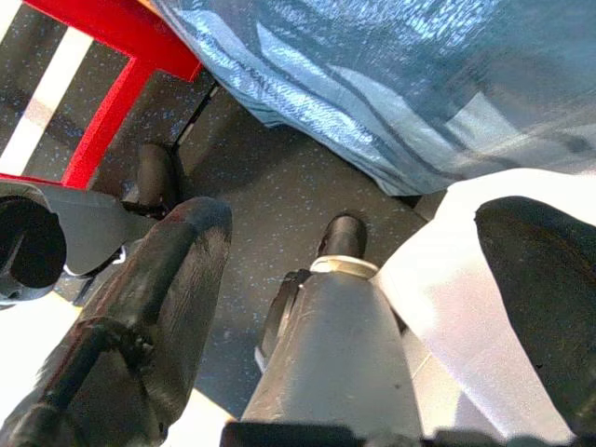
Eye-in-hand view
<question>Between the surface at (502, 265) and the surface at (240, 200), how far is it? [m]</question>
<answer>around 0.573 meters</answer>
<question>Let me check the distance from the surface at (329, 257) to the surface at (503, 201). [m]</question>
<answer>around 0.219 meters</answer>
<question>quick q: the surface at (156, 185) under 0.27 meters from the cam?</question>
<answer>no</answer>
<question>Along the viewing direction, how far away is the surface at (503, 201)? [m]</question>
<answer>around 0.095 meters</answer>
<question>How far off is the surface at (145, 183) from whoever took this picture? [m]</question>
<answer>around 0.630 meters</answer>
